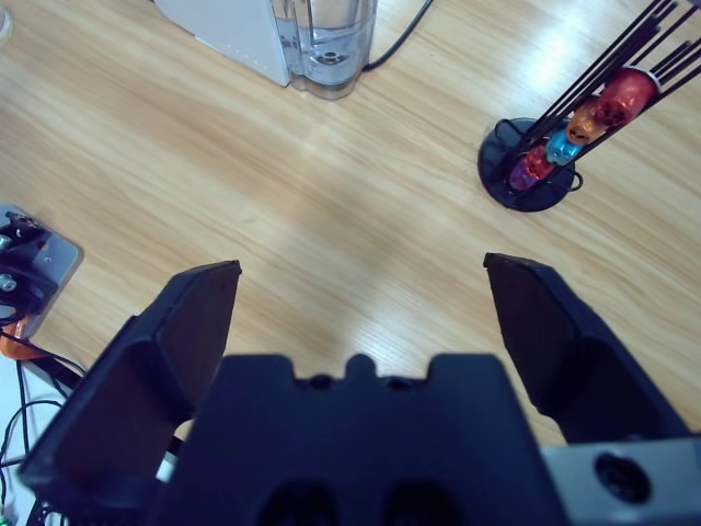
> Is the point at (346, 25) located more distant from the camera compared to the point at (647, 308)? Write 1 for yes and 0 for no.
0
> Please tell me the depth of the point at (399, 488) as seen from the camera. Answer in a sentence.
I'd estimate 4.1 cm.
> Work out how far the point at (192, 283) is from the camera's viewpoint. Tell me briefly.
8.9 cm from the camera.
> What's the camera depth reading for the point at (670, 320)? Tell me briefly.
36.8 cm from the camera.
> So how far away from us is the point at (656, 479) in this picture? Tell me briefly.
Estimated at 4.3 cm.
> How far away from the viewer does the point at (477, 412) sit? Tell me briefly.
Around 4.8 cm.
